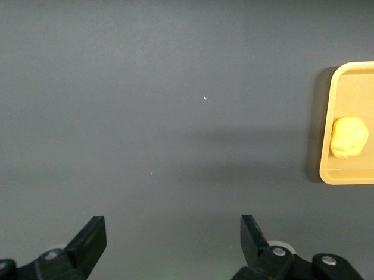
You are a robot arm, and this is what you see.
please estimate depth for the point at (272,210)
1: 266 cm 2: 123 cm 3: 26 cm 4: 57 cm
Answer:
4: 57 cm
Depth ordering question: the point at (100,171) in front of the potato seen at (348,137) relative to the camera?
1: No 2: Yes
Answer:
1: No
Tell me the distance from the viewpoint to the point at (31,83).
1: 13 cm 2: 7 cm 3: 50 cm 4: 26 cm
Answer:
3: 50 cm
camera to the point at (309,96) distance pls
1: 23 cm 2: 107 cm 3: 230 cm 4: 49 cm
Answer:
4: 49 cm
